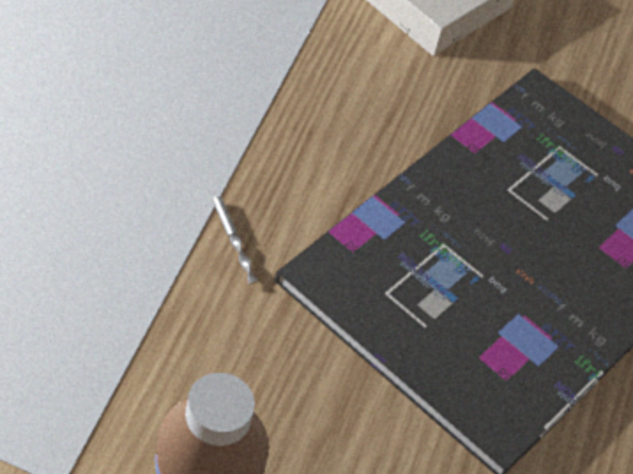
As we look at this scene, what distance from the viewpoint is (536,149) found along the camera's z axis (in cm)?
94.3

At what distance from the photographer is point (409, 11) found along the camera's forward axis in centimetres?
98.7

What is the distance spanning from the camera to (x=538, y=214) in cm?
91.2

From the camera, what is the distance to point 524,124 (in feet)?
3.130

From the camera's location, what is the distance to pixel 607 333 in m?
0.868

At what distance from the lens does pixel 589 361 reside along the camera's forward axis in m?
0.855

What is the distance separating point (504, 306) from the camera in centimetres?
86.8
